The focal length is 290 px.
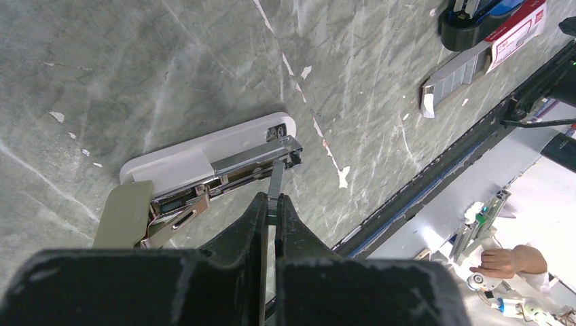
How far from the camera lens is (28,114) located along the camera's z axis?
0.385 ft

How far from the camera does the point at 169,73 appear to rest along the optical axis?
13.7cm

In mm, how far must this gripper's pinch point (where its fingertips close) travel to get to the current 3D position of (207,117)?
59

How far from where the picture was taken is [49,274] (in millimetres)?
33

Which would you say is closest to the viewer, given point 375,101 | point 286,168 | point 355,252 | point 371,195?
point 286,168

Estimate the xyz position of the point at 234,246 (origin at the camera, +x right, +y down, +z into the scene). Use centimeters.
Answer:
(-1.5, 2.3, 8.1)

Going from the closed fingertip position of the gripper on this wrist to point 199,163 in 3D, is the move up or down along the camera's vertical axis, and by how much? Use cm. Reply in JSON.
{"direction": "up", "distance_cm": 1.8}

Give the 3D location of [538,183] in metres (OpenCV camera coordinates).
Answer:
(1.470, 0.106, 1.697)

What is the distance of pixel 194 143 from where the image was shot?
16.0 cm

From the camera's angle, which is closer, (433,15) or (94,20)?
(94,20)

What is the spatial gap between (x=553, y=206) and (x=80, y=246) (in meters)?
2.23

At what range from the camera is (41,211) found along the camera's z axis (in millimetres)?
143

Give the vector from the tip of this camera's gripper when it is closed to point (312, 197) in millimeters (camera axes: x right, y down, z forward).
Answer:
(30, 13, 128)

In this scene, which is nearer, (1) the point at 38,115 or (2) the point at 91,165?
(1) the point at 38,115

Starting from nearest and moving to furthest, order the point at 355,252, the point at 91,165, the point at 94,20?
1. the point at 94,20
2. the point at 91,165
3. the point at 355,252

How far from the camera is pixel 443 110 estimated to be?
317 millimetres

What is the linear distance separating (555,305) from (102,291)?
46.89 inches

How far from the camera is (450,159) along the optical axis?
42.1 cm

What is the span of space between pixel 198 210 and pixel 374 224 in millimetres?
316

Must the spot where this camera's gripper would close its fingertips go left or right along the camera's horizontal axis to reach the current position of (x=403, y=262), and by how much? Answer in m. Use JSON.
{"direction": "right", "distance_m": 0.020}

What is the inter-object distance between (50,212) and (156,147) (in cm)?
6.1

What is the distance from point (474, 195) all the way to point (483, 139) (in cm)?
27.8

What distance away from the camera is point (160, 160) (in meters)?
0.15

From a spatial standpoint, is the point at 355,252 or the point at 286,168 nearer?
the point at 286,168

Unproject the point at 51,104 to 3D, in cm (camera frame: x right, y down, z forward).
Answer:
(-9.7, -2.5, 11.9)

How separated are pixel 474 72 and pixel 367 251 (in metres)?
0.29

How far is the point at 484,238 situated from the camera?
3.186 ft
